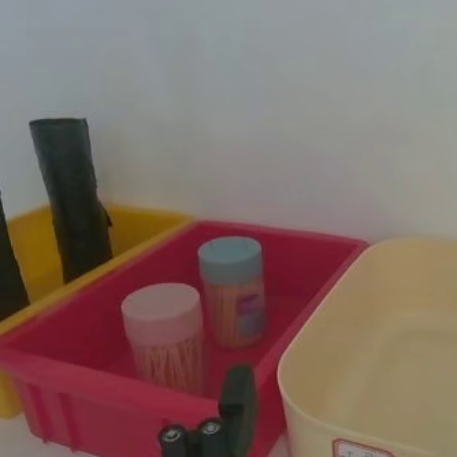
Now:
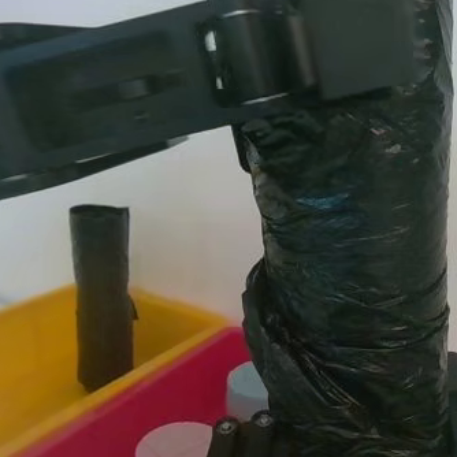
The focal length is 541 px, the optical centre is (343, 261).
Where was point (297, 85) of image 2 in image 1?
moved
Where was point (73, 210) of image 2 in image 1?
[32, 123]
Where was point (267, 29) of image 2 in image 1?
moved
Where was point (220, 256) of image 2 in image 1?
[180, 156]
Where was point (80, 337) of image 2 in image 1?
[59, 243]
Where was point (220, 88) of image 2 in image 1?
moved
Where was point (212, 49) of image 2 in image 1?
moved
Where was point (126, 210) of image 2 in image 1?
[84, 120]
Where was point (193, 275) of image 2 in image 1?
[158, 179]
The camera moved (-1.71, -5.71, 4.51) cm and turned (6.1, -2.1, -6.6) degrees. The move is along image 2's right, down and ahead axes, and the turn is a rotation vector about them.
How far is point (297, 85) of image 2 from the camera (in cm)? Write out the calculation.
In image 1: it moved, so can't triangulate
Estimated depth ≈ 9.5 cm
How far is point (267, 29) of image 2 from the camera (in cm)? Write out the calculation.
In image 1: it moved, so can't triangulate
Estimated depth ≈ 9.2 cm
